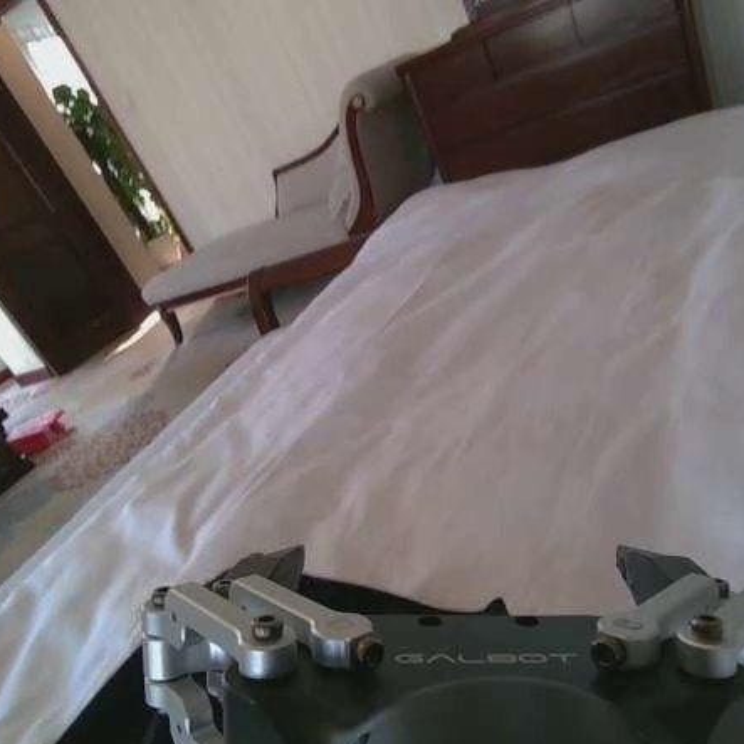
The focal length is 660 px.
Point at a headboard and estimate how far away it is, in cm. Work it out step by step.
Pixel: (541, 83)
Edge pixels: (422, 122), (694, 27)
Size in the image = sqrt((694 - 422)**2 + (122 - 27)**2) = 288 px
Actual size ~ 110.2 cm
Distance from the camera = focal length * actual size / size in the image = 660 * 110.2 / 288 = 252.5 cm
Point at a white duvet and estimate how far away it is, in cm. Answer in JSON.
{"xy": [682, 340], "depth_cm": 56.6}
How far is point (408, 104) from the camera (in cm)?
292.4
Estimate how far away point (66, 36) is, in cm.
371.1
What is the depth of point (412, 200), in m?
1.494
